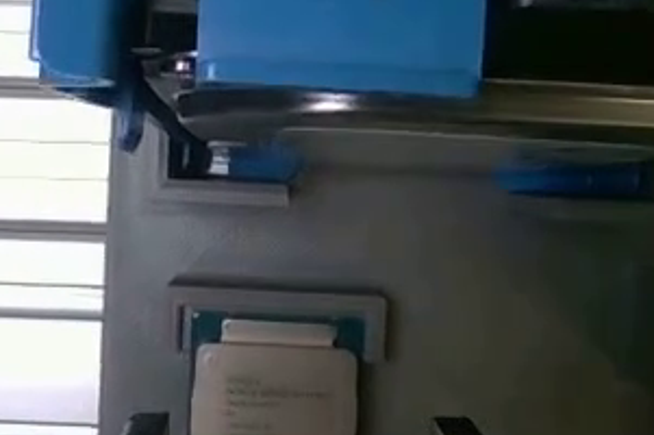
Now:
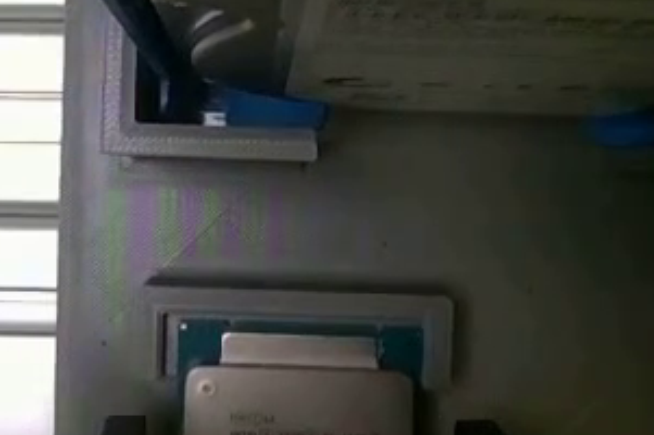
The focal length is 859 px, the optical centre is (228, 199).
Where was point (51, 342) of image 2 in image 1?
[98, 325]
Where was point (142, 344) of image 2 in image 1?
[165, 327]
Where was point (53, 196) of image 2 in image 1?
[102, 219]
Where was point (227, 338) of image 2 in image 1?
[226, 323]
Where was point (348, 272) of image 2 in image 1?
[314, 278]
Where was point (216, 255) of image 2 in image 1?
[219, 264]
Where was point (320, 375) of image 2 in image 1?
[291, 350]
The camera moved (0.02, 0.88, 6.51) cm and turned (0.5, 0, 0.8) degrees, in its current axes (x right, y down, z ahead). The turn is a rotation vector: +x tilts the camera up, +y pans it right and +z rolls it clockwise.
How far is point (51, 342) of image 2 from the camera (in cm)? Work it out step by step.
Match in image 1: (98, 325)
Lens distortion: small
Without the rotation = (98, 325) rotated by (-0.5, 0, -0.8) degrees = (100, 334)
Parallax in x = 100 - 51 = 49 px
Pixels from centre = 100 - 228 = -128 px
Depth = (focal length * move right - pixels from centre * move ahead) / parallax = (859 * 0.02 - (-128) * 6.51) / 49 = (17.18 - (-833.28)) / 49 = 850.46 / 49 = 17.4 cm
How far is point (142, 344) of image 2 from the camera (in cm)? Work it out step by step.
Match in image 1: (165, 327)
Lens distortion: small
Without the rotation = (165, 327) rotated by (-0.5, 0, -0.8) degrees = (167, 336)
Parallax in x = 167 - 142 = 25 px
Pixels from centre = 167 - 228 = -61 px
Depth = (focal length * move right - pixels from centre * move ahead) / parallax = (859 * 0.02 - (-61) * 6.51) / 25 = (17.18 - (-397.11)) / 25 = 414.29 / 25 = 16.6 cm
